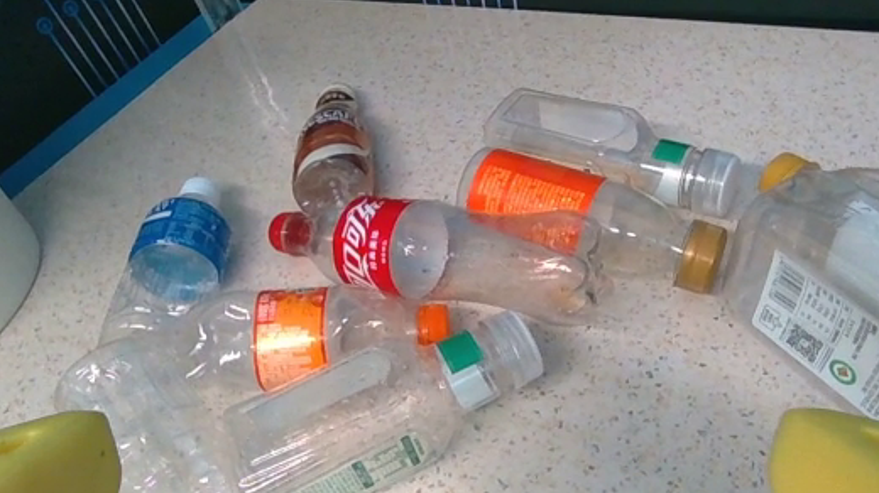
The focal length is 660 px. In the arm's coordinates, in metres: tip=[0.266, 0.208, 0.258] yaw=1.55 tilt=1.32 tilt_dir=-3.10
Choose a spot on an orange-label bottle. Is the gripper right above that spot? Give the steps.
Orange-label bottle: pixel (288, 318)
Spot straight below the gripper: below the image
Error right in the image ≈ -0.130 m
Error up in the image ≈ 0.190 m
Image right, in the arm's axes = (cos(yaw), sin(yaw)) = (cos(1.55), sin(1.55)) = (0.021, 1.000)
Image up, in the arm's axes = (-sin(yaw), cos(yaw)) = (-1.000, 0.021)
Move = error right × image right + error up × image up = -0.130 × (0.021, 1.000) + 0.190 × (-1.000, 0.021) = (-0.193, -0.126) m
Target = tip + move = (0.266, 0.208) + (-0.193, -0.126) = (0.073, 0.082) m
Distance to move = √((-0.193)² + (-0.126)²) = 0.230 m
Lined up (within 0.02 m)? 0.230 ≥ 0.02, so no
